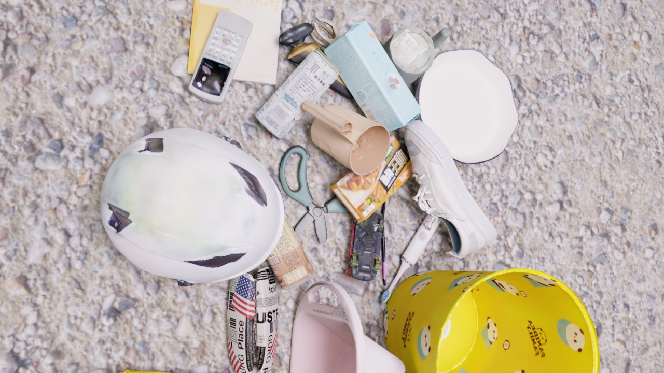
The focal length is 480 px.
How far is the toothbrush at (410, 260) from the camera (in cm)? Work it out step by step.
Opposite edges: (435, 216), (382, 303)
Physical size across the line of sight ≈ 17.5 cm
Apparent size = √((435 - 382)² + (303 - 216)²) = 102 px
Distance from the camera = focal length · physical size / apparent size = 480 · 17.5 / 102 = 82.4 cm
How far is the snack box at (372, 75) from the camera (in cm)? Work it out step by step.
Opposite edges: (343, 33), (403, 127)
Physical size across the line of sight ≈ 17.9 cm
Apparent size = √((403 - 343)² + (127 - 33)²) = 112 px
Distance from the camera = focal length · physical size / apparent size = 480 · 17.9 / 112 = 76.7 cm
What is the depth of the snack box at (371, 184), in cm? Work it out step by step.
Opposite edges: (344, 206), (407, 154)
Physical size across the line of sight ≈ 13.6 cm
Apparent size = √((407 - 344)² + (206 - 154)²) = 82 px
Distance from the camera = focal length · physical size / apparent size = 480 · 13.6 / 82 = 79.6 cm
